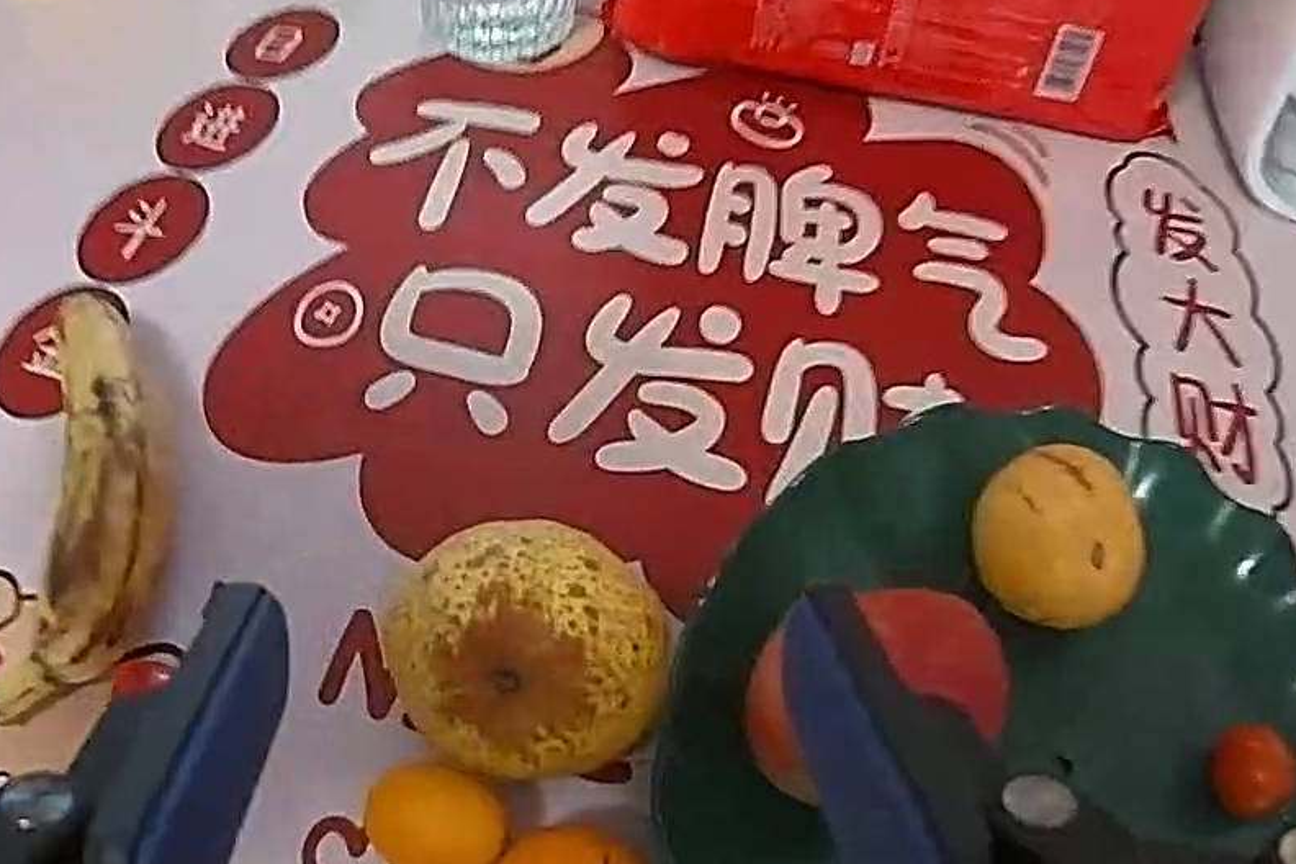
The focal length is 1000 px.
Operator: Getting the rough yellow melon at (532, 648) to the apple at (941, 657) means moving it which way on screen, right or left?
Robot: Right.
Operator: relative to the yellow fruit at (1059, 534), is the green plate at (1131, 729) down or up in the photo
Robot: Down.
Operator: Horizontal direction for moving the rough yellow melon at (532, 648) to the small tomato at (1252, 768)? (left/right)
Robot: Right.
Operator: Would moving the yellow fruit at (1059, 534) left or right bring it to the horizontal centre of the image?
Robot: Left.
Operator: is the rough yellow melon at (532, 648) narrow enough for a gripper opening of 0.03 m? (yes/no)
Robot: No.
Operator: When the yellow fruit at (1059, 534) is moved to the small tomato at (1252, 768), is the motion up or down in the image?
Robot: Down.
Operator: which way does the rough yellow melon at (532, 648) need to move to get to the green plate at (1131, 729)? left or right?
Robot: Right.
